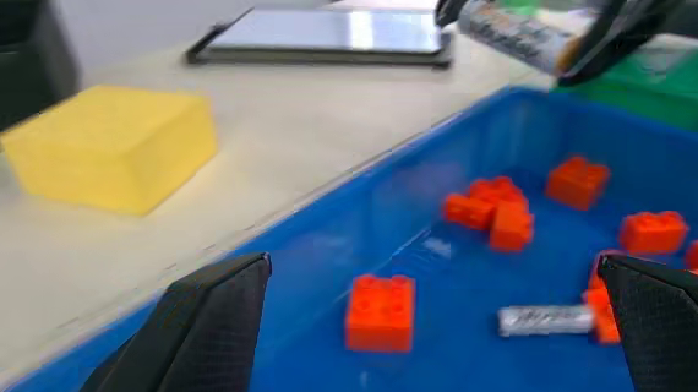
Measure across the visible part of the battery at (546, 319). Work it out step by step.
Physical size ≈ 4.6 cm
Edges: (499, 321), (593, 318)
Apparent size = √((593 - 499)² + (321 - 318)²) = 94 px
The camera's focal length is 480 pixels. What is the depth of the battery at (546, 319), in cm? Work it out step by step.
Depth = focal length × physical size / apparent size = 480 × 4.6 / 94 = 23.5 cm
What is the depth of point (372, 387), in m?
0.220
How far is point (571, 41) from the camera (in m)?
0.179
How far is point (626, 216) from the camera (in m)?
0.322
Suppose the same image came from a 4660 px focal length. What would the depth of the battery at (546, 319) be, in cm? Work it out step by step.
Depth = focal length × physical size / apparent size = 4660 × 4.6 / 94 = 228.0 cm
